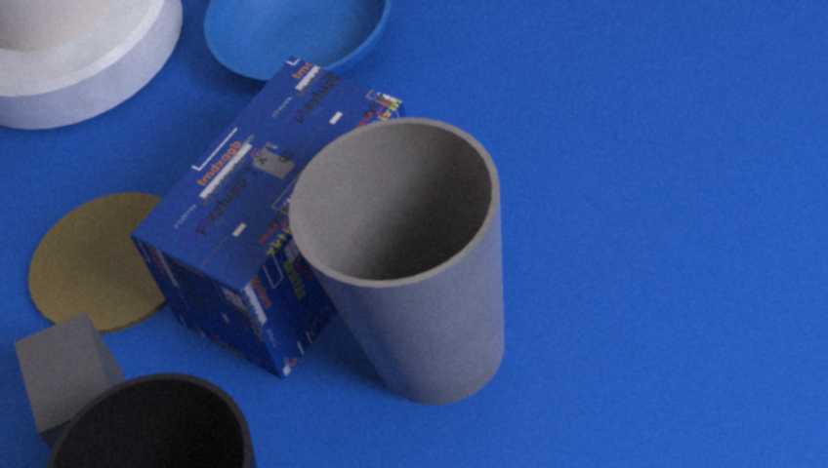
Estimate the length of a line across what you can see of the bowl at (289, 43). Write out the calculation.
Real span ≈ 9.2 cm
Edge pixels: (207, 43), (376, 43)
Span in the image = 376 - 207 = 169 px
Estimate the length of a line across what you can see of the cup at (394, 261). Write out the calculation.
Real span ≈ 7.9 cm
Edge pixels: (309, 264), (501, 258)
Span in the image = sqrt((501 - 309)^2 + (264 - 258)^2) = 192 px
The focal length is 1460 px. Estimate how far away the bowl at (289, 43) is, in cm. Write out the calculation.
Distance = focal length * real span / span in the image = 1460 * 9.2 / 169 = 79.5 cm
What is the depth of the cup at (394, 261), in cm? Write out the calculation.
Distance = focal length * real span / span in the image = 1460 * 7.9 / 192 = 60.1 cm
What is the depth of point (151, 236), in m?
0.645
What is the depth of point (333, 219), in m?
0.620
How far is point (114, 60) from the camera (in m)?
0.778
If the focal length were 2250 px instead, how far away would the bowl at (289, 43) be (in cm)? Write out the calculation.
Distance = focal length * real span / span in the image = 2250 * 9.2 / 169 = 122.5 cm
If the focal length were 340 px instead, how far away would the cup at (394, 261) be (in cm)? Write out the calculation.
Distance = focal length * real span / span in the image = 340 * 7.9 / 192 = 14.0 cm
